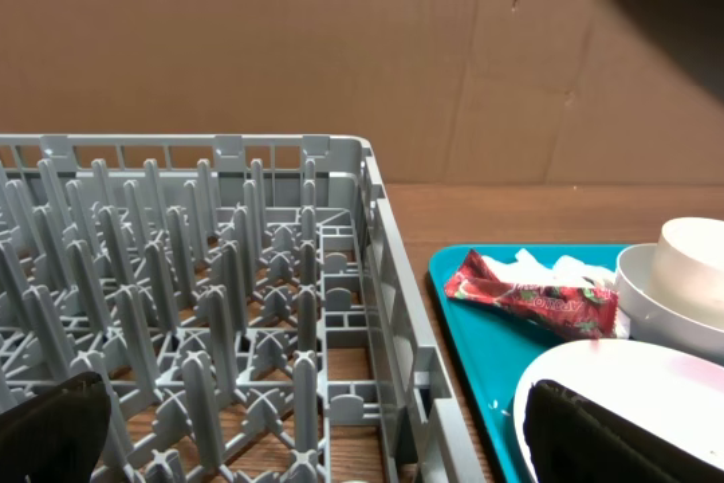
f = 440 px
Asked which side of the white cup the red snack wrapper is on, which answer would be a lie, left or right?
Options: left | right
right

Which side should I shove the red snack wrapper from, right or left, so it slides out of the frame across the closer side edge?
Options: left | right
left

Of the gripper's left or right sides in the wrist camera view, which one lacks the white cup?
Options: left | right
left

